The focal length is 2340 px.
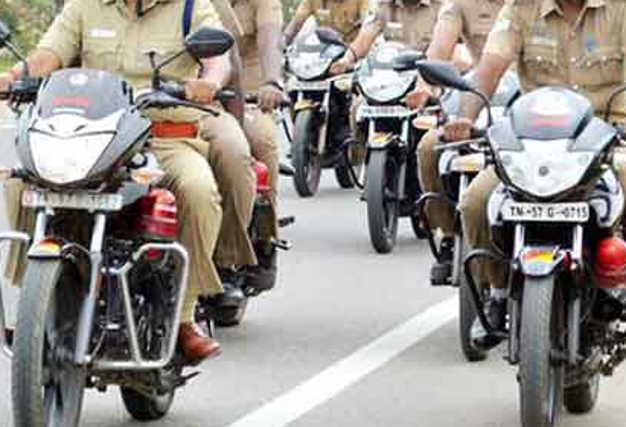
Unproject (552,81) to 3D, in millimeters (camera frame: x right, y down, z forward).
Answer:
(935, -515, 9142)

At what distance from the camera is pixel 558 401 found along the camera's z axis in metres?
7.93

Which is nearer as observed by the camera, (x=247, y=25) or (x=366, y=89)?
(x=247, y=25)

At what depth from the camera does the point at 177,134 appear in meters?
8.37

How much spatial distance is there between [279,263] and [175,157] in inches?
222

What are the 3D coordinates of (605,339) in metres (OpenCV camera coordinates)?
(1.03, 0.44, 8.27)

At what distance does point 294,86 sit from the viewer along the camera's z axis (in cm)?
1755

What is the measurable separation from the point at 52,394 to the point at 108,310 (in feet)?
1.13

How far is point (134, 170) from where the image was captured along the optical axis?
7.71 meters

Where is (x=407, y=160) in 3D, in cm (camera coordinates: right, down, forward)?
(58, -32, 1447)

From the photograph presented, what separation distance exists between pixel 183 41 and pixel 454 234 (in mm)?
2679

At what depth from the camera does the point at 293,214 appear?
16.4 m

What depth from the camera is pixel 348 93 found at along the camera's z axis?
688 inches

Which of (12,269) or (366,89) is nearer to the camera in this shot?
(12,269)

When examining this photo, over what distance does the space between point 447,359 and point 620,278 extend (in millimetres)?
2241

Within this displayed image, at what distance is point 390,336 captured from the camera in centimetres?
1079

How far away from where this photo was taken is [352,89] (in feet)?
54.2

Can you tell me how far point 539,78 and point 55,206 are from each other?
246 cm

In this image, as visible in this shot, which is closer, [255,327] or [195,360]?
[195,360]

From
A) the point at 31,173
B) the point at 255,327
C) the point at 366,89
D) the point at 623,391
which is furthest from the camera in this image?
the point at 366,89

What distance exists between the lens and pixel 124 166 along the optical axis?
7.63 metres

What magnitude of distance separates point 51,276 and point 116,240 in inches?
21.3

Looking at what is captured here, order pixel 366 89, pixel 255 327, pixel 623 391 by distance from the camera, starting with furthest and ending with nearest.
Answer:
pixel 366 89
pixel 255 327
pixel 623 391
